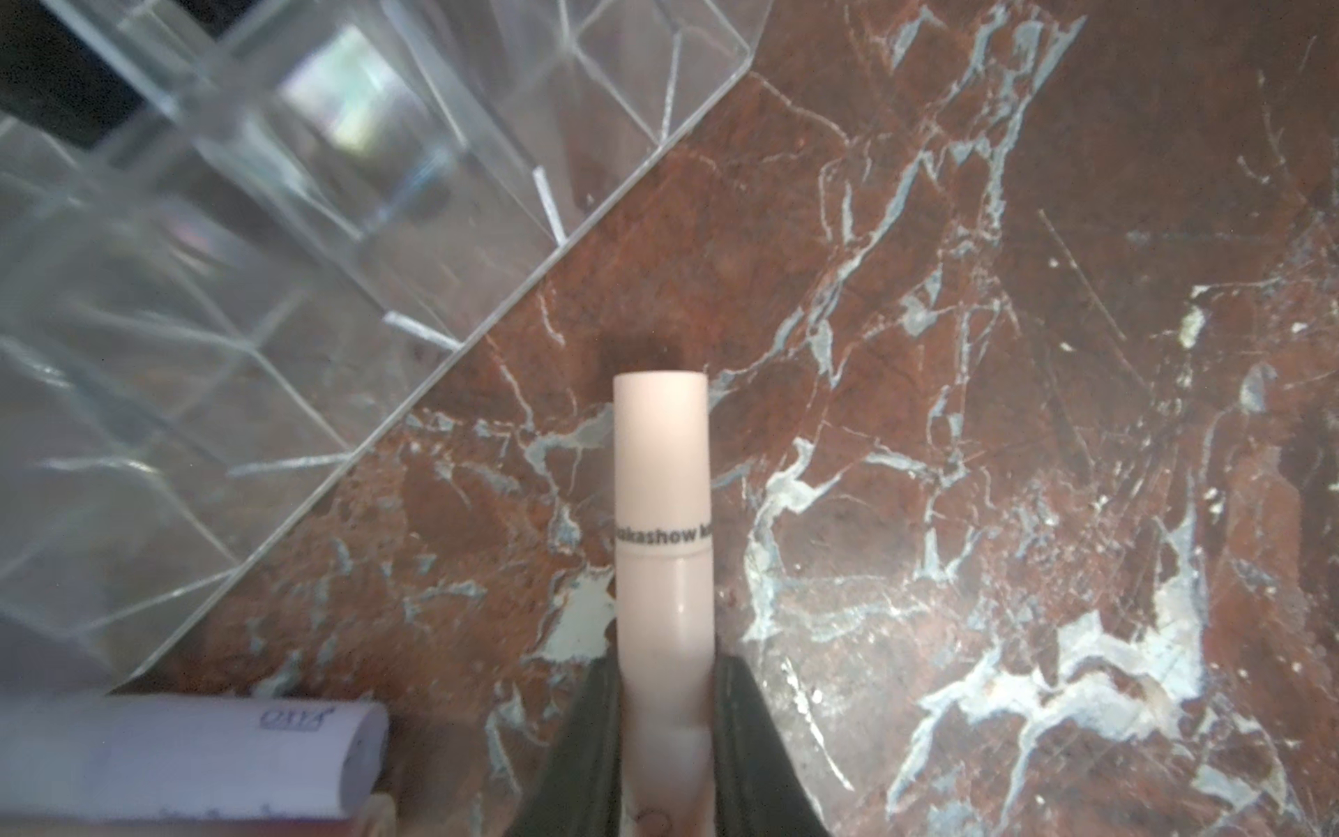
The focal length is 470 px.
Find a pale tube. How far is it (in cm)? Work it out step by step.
Position in the image: (662, 463)
Edge pixels: (617, 605), (713, 603)
Size in the image = sqrt((713 - 617)**2 + (605 - 603)**2) = 96 px
Real size ~ 1.8 cm
Depth = focal length * real size / size in the image = 470 * 1.8 / 96 = 8.8 cm
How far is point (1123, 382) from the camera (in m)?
0.111
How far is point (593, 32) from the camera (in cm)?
9.9
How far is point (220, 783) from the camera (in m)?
0.078
